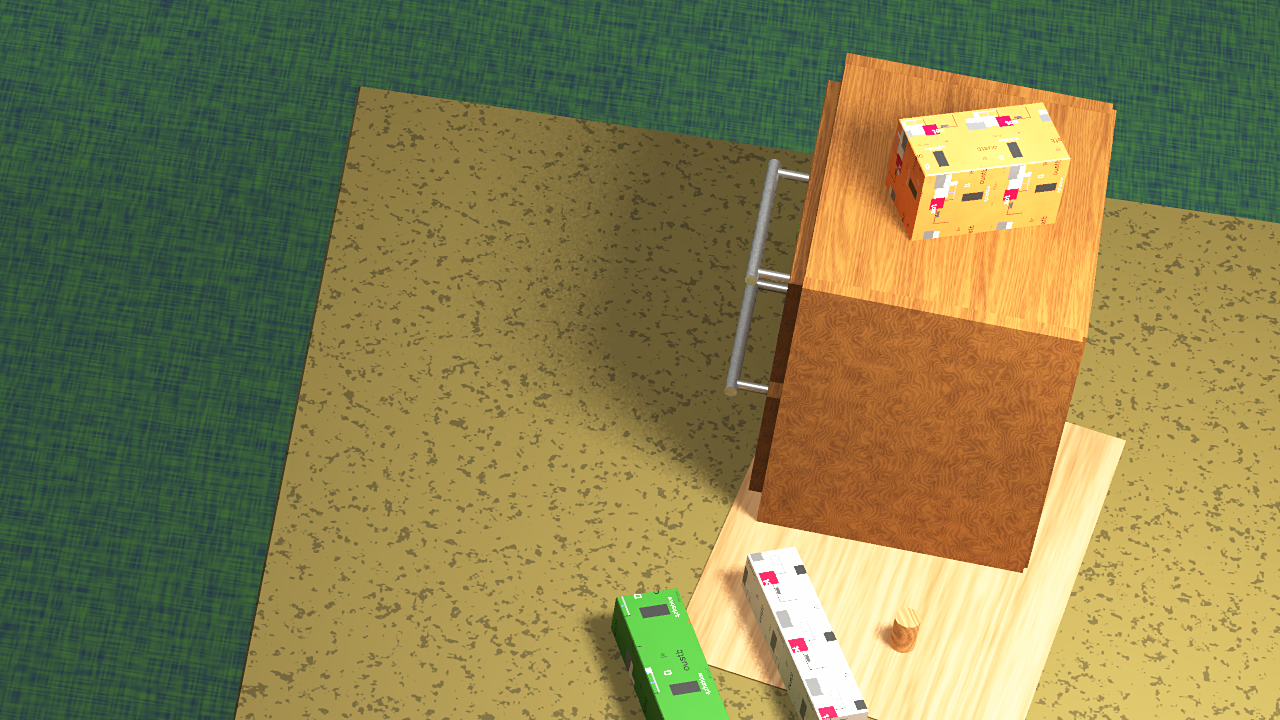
Checking: how far is the box located at (977, 171) from my camera right now? (in meters) Round it.
Answer:
3.9 m
Of the surface at (881, 403) and the surface at (73, 575), which is a longer way from the camera?
Answer:
the surface at (73, 575)
Distance from camera to the surface at (1052, 427): does it exceed 2 m? Write 1 for yes and 0 for no.
Answer:
1
For this image, determine the depth of the cylinder located at (905, 630). (in meters) Round it.
Answer:
4.0 m
Find the real distance, not the image one, between the cylinder located at (905, 630) and the box located at (977, 171). (in meters) Round it.
Answer:
0.4 m
If I'm looking through this camera, how far away is the surface at (1036, 502)? (in meters) Round it.
Answer:
4.0 m
How far would I have to move to get from the surface at (735, 187) to the surface at (919, 529) in a straight line? (in meters) Round it.
Answer:
0.4 m
Guess how far the surface at (919, 529) is from the lens. (in meters) Round it.
Answer:
4.1 m
